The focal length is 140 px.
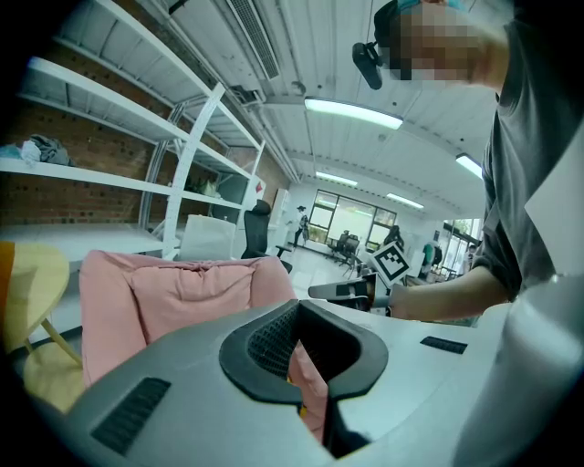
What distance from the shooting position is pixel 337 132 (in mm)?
2320

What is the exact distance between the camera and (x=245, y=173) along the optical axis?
163.9cm

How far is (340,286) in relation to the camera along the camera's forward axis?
23.6 centimetres

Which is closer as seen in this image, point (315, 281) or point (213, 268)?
point (213, 268)

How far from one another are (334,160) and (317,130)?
1210 millimetres

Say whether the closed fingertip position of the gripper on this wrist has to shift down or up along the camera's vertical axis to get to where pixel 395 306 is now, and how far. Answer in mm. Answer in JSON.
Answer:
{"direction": "down", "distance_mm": 82}

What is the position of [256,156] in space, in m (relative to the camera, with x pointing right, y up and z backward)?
(-0.548, 1.075, -1.748)

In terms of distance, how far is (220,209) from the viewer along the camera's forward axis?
1.93m

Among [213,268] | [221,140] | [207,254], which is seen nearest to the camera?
[213,268]

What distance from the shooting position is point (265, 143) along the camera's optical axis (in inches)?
108.01

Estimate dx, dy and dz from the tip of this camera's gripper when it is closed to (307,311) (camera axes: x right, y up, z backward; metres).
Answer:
(0.000, -0.002, 0.021)

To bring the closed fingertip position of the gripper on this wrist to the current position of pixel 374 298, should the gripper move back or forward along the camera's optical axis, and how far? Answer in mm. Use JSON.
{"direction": "forward", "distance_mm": 97}

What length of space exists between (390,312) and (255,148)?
2108 mm

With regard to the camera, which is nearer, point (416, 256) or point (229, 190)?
point (229, 190)

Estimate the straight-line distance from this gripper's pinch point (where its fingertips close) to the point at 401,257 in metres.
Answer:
0.22

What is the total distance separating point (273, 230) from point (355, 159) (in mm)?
2868

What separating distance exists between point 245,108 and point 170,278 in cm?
255.7

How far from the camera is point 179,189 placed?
86.8 cm

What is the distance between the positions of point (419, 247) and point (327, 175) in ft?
14.87

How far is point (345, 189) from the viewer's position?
4.82m

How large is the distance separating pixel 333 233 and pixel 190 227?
451.0cm

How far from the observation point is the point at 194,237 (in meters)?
1.09

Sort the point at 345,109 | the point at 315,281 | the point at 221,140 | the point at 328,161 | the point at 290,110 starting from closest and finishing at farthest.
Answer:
the point at 345,109 → the point at 221,140 → the point at 290,110 → the point at 315,281 → the point at 328,161

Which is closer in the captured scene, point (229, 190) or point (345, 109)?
point (345, 109)

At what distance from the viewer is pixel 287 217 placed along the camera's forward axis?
5.17 meters

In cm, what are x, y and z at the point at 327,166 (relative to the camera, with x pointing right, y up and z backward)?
(86.6, 187.0, -359.6)

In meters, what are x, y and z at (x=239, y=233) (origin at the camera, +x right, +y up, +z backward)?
(-0.860, 0.002, -2.011)
